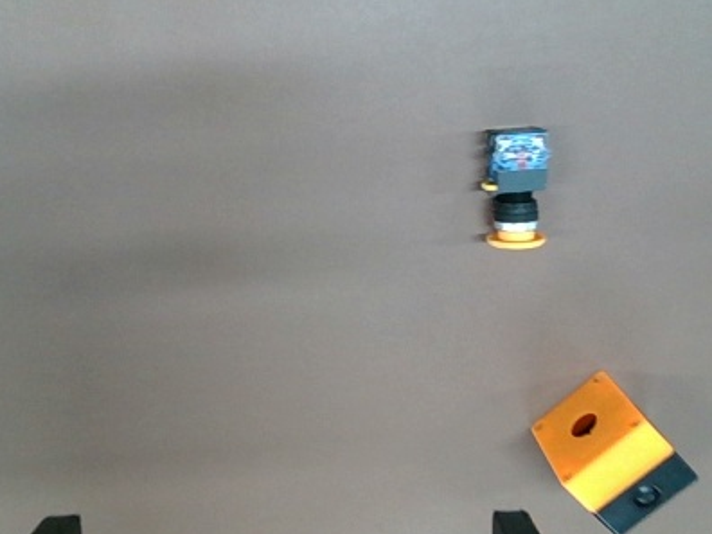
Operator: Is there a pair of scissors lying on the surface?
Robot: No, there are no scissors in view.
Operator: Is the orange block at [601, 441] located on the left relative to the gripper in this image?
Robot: Nope
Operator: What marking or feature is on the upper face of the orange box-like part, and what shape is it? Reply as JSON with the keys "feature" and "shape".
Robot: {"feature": "hole", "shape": "round"}
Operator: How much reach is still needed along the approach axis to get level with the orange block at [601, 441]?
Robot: The fingertips would come level with the orange block at [601, 441] after a forward move of 0.299 m.
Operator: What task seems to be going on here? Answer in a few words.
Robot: Picking up or assembling parts
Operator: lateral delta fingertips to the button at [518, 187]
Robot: Relative to the jaws, the side-to-side position of the button at [518, 187] is 0.132 m right.
